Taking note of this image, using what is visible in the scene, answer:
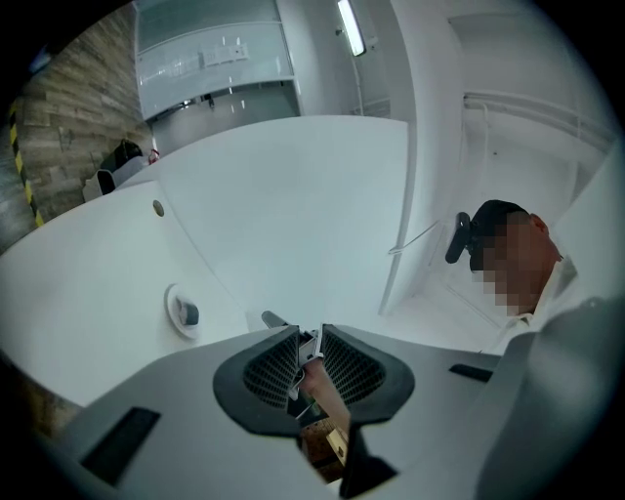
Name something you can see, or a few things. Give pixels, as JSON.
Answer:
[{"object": "plate", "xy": [172, 297]}]

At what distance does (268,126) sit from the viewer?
46.1 cm

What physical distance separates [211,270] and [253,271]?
20.8cm

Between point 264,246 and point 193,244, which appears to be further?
point 264,246

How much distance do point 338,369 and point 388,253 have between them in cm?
139.6

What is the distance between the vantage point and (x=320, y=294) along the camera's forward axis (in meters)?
1.09

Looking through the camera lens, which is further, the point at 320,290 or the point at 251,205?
the point at 320,290

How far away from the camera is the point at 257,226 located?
0.64 m

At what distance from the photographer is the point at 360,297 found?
4.737ft

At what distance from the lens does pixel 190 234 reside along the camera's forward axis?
507mm

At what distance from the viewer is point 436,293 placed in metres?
1.99

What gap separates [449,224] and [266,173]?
2.23 metres

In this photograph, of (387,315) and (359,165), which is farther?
(387,315)

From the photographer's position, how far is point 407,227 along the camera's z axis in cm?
116.3

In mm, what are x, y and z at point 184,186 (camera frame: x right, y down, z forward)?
(-479, -239, 421)

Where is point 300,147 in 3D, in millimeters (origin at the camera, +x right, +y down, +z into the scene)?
(-53, -440, 558)

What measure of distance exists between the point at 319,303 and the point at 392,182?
3.474 ft

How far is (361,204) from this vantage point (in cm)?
86.7
